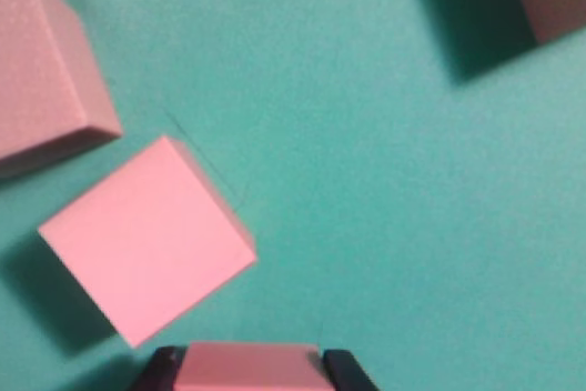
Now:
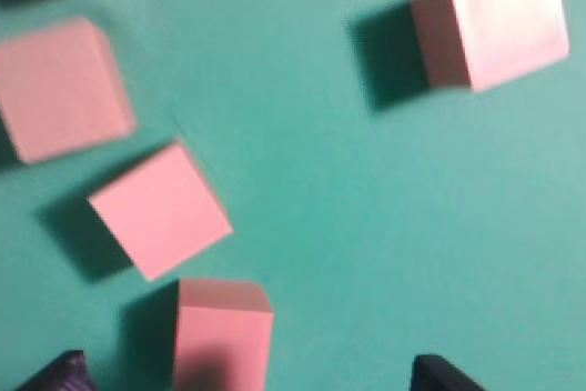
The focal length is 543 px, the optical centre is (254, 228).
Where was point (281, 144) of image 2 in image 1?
[323, 139]
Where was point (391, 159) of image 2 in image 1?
[487, 146]
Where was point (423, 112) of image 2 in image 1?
[529, 74]
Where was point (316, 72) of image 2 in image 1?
[365, 31]
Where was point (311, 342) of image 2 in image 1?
out of view
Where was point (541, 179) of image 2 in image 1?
out of view
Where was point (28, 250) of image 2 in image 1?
out of view
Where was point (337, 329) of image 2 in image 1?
out of view
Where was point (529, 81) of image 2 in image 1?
out of view
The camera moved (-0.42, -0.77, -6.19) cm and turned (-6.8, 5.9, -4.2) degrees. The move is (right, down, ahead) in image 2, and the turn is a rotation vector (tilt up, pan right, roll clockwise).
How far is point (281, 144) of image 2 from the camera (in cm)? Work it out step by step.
Match in image 1: (323, 139)
Lens distortion: small
With the camera's turn undone = (323, 139) rotated by (6.8, -5.9, 4.2) degrees = (277, 76)
Parallax in y = 76 − 144 = -68 px
Pixels from centre = 76 − 228 = -152 px
Depth = (focal length × move down − pixels from centre × move ahead) / parallax = (543 × (-0.77) − (-152) × (-6.19)) / (-68) = (-418.11 − 940.88) / (-68) = -1358.99 / (-68) = 20.0 cm
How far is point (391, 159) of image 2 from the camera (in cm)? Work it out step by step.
Match in image 1: (487, 146)
Lens distortion: small
With the camera's turn undone = (487, 146) rotated by (6.8, -5.9, 4.2) degrees = (435, 98)
Parallax in y = 98 − 159 = -61 px
Pixels from centre = 98 − 228 = -130 px
Depth = (focal length × move down − pixels from centre × move ahead) / parallax = (543 × (-0.77) − (-130) × (-6.19)) / (-61) = (-418.11 − 804.7) / (-61) = -1222.81 / (-61) = 20.0 cm
